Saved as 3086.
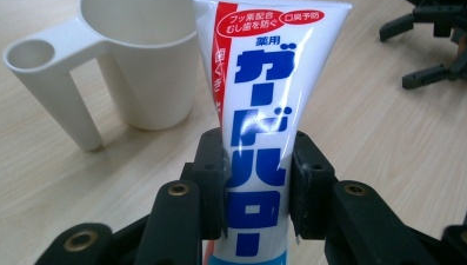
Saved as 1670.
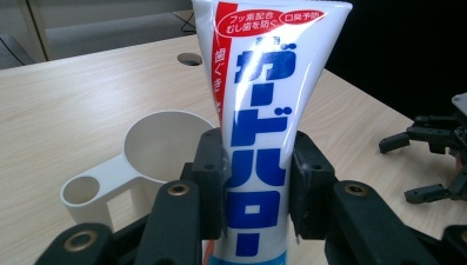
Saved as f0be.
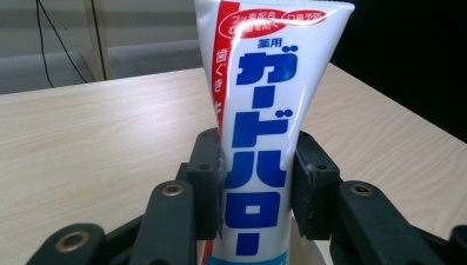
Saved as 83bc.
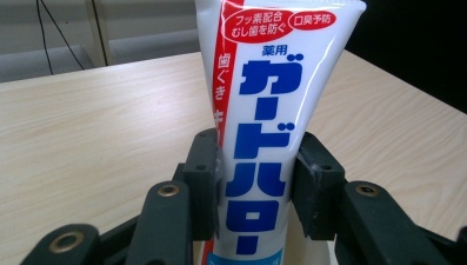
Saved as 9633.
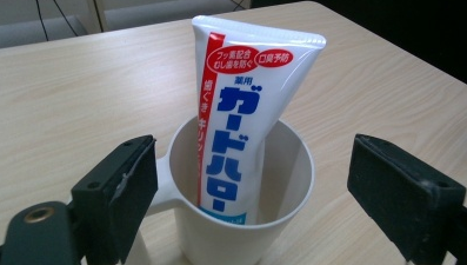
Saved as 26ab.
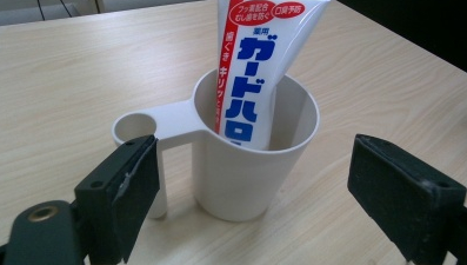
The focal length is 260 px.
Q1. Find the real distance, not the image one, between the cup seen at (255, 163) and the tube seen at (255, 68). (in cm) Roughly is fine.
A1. 5 cm.

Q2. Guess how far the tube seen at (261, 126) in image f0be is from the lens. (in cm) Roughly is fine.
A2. 8 cm.

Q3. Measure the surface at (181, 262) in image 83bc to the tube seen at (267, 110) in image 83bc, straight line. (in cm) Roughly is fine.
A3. 5 cm.

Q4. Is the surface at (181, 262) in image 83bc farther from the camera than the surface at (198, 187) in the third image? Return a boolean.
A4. False

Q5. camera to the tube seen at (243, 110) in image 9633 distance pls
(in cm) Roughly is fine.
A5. 12 cm.

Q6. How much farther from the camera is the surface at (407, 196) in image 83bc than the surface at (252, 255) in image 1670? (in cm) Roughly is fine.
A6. 17 cm.

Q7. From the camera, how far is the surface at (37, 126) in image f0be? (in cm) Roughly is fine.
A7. 27 cm.

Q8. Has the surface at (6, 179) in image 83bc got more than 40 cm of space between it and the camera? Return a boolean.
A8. False

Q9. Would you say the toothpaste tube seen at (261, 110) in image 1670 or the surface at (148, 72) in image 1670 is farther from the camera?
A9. The surface at (148, 72) in image 1670.

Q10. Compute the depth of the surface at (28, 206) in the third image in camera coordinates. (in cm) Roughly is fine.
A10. 20 cm.

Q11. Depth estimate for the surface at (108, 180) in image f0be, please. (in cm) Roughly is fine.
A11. 23 cm.

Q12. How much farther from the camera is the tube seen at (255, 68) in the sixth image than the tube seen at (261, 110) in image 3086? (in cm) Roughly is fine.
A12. 5 cm.

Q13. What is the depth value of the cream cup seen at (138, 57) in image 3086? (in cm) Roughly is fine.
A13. 14 cm.

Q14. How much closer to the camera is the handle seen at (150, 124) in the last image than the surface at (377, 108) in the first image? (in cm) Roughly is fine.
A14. 16 cm.

